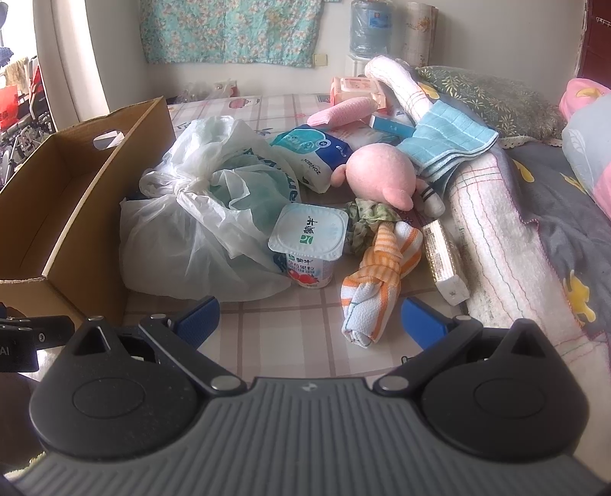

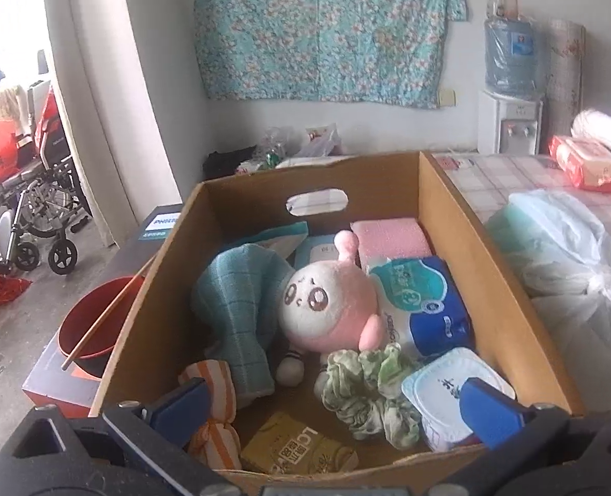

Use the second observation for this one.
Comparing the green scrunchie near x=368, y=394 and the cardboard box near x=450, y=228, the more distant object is the cardboard box.
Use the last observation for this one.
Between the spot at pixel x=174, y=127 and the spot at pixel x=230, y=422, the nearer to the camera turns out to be the spot at pixel x=230, y=422.
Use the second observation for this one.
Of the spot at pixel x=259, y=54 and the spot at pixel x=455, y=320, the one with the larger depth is the spot at pixel x=259, y=54.
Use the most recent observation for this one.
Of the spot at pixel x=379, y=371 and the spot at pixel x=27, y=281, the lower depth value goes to the spot at pixel x=379, y=371.
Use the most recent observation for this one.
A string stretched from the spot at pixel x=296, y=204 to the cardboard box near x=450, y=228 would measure 21.4 cm.
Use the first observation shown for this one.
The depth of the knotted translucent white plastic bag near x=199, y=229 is 25.2 cm.
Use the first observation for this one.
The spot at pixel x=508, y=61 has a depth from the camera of 179.7 cm.
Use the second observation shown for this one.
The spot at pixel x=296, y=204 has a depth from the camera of 50.1 cm.
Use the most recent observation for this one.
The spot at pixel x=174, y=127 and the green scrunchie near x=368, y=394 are 158.7 cm apart.
